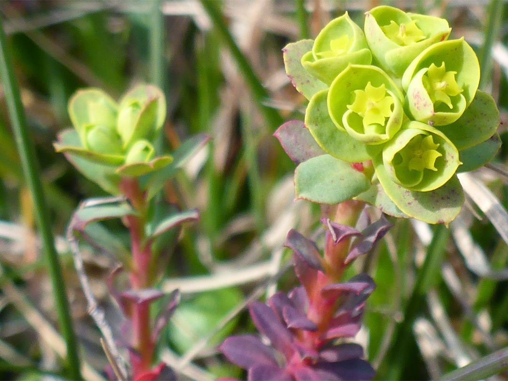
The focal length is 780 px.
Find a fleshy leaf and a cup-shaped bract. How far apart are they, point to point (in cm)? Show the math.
Fleshy leaf: at (423, 201), depth ≈ 10.4 cm
Cup-shaped bract: at (441, 83), depth ≈ 10.0 cm
Offset across the image ≈ 1.5 cm
Depth offset = 10.4 − 10.0 = 0.4 cm
Total distance = √(offset across the image² + depth offset²) = √(1.5² + 0.4²) = 1.6 cm
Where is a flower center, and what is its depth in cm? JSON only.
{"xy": [372, 105], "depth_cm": 10.2}
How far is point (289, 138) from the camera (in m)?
0.110
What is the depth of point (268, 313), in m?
0.122
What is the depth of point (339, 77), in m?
0.100
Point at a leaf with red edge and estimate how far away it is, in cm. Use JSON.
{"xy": [247, 351], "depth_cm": 12.2}
